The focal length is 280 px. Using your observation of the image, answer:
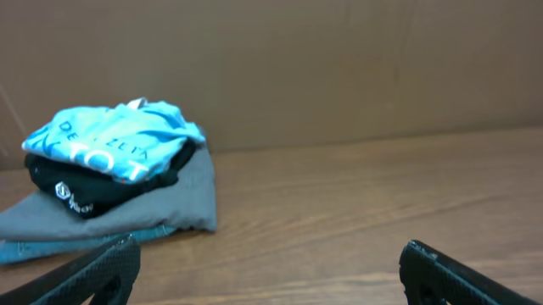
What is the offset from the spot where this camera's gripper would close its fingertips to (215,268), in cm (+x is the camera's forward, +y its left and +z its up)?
(25.9, 7.3, -11.6)

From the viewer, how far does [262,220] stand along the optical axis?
0.43 meters

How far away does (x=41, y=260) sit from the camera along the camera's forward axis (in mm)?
375

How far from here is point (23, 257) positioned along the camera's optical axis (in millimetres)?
360

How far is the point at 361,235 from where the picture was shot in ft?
1.31

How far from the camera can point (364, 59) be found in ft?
1.89

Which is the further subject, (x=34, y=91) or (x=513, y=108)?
(x=513, y=108)

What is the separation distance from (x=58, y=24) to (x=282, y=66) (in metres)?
0.41

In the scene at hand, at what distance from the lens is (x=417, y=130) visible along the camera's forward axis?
69.0 centimetres

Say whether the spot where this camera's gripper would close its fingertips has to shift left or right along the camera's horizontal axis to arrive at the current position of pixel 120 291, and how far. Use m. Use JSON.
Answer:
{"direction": "left", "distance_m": 0.046}

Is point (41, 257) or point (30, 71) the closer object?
point (41, 257)

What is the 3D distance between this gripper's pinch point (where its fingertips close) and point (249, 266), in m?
0.29

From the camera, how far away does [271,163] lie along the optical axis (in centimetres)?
59.5

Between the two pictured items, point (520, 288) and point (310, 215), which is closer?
point (520, 288)

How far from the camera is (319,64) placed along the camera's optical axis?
1.871 ft

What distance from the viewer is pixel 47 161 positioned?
392 mm

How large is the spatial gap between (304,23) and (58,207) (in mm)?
502

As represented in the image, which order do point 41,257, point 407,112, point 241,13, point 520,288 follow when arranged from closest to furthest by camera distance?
point 520,288
point 41,257
point 241,13
point 407,112

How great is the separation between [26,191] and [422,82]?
85.9 centimetres

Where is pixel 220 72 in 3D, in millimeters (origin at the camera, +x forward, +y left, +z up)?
(555, 105, 163)

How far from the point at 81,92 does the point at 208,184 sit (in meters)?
0.34

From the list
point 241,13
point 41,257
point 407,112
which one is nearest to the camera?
point 41,257

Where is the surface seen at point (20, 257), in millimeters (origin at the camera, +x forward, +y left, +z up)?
(359, 331, -137)

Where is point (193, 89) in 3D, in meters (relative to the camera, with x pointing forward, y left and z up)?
(0.566, 0.163, 0.132)

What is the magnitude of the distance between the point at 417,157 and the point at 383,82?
180 millimetres

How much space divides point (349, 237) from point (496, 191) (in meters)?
0.30

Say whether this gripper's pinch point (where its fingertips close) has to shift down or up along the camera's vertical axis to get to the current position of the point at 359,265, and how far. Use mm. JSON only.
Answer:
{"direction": "down", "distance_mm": 110}
